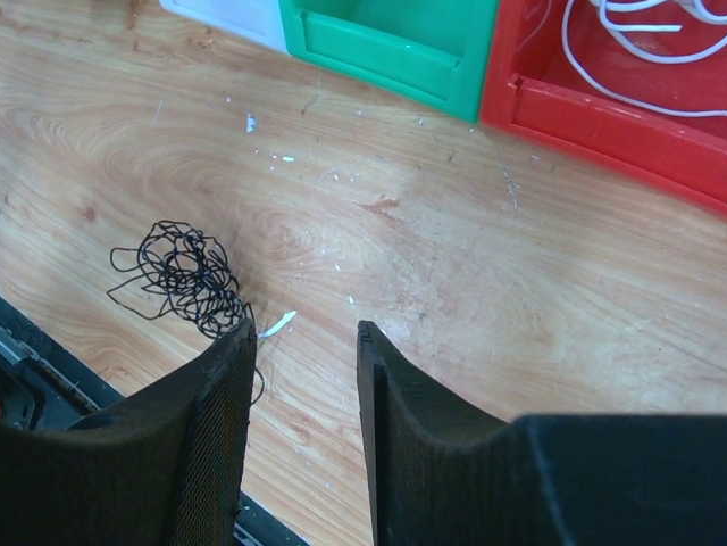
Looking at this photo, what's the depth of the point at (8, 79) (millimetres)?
The depth is 455 mm.
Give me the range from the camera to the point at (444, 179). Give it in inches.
10.6 in from the camera.
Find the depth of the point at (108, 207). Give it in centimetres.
Looks like 38.3 cm.
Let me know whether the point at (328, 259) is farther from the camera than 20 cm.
Yes.
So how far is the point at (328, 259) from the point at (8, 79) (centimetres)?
I get 41.2 cm.
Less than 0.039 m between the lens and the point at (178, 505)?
No.
